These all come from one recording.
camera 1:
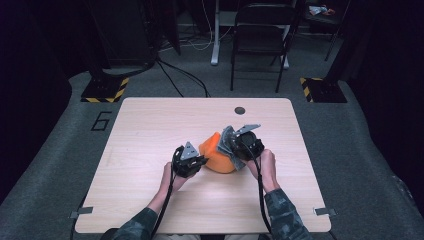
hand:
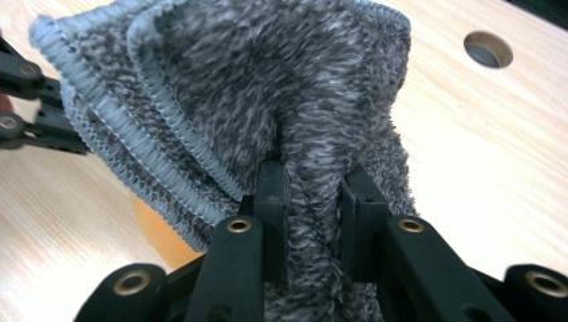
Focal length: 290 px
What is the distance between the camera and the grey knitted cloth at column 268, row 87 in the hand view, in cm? Around 9.0 centimeters
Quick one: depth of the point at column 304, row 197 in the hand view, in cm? Around 8.9 centimeters
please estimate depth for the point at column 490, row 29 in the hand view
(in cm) Around 30.8 centimeters
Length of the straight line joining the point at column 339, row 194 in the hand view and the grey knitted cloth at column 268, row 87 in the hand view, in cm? Around 3.9 centimeters
